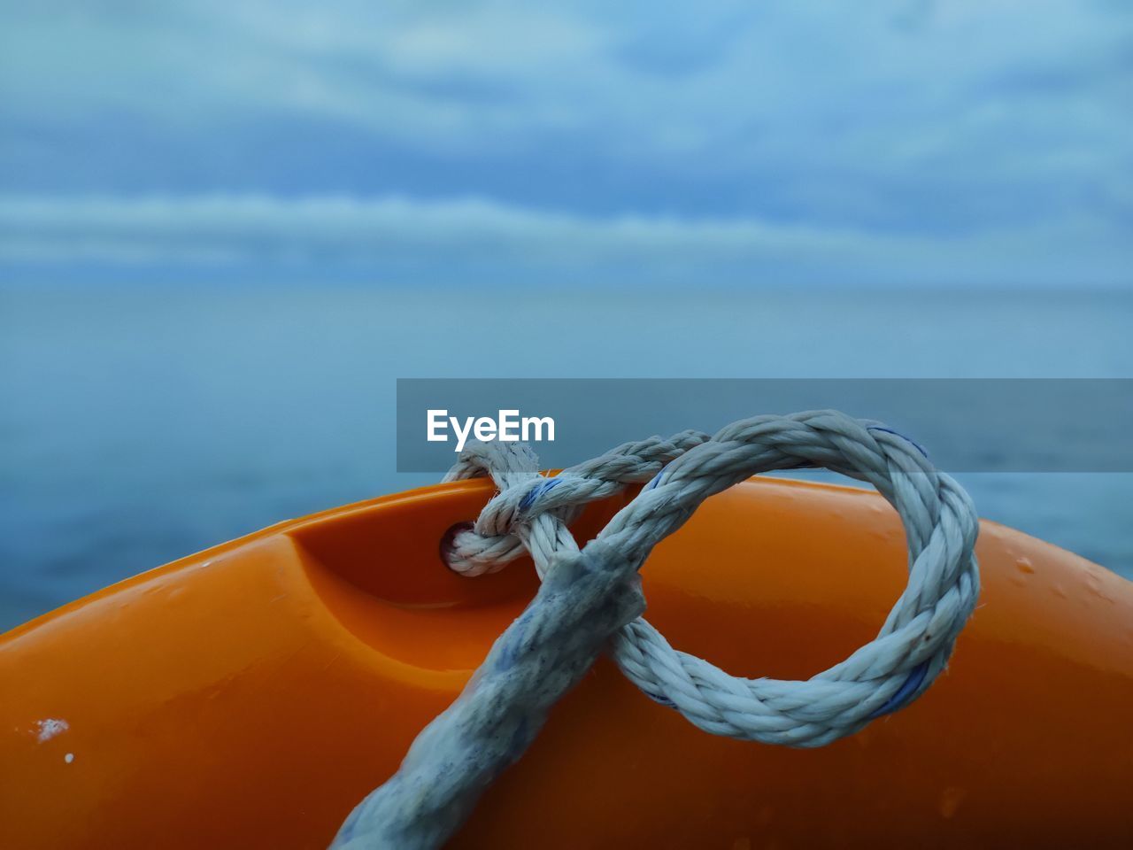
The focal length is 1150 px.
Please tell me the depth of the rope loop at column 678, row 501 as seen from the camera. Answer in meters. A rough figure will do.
0.20 m, roughly.
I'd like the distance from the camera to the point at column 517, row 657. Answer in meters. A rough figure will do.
Around 0.20 m.
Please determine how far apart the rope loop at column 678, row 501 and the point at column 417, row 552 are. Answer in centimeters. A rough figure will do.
About 8 cm apart.
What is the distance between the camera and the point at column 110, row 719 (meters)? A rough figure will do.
Roughly 0.21 m from the viewpoint.
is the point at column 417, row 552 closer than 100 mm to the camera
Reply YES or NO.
NO.
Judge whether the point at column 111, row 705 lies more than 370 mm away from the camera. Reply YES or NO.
NO.
